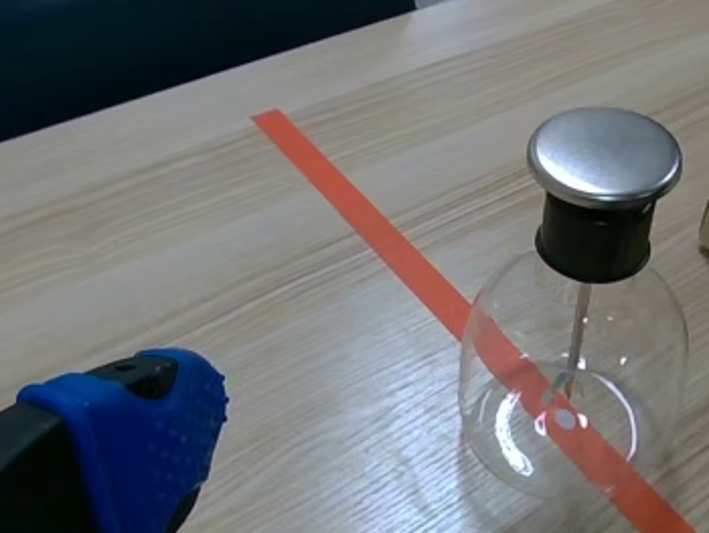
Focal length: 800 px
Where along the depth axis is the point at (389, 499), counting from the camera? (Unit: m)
0.335
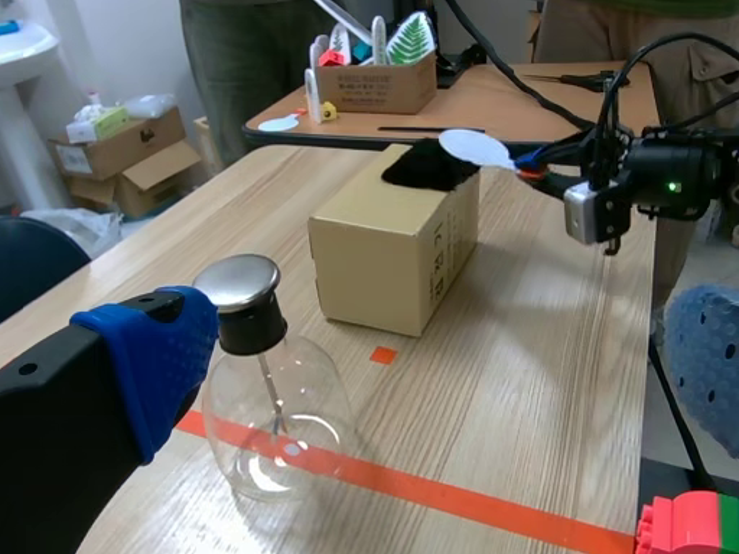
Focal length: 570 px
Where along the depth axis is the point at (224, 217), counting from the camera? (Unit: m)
0.724
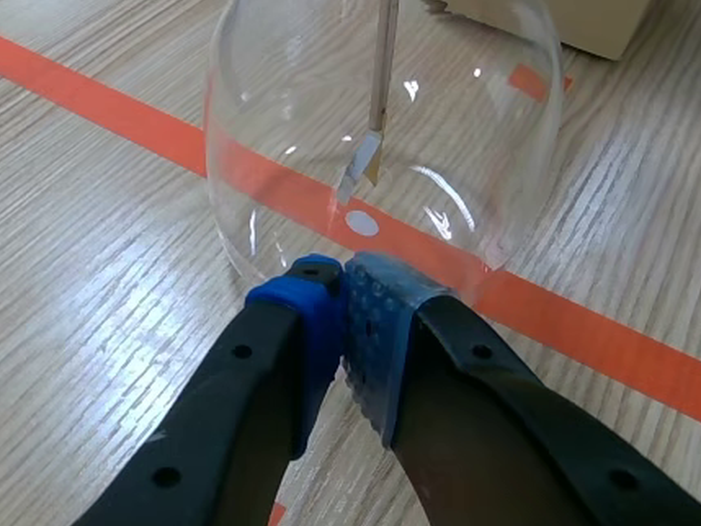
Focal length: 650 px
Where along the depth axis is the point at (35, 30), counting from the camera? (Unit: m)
0.275
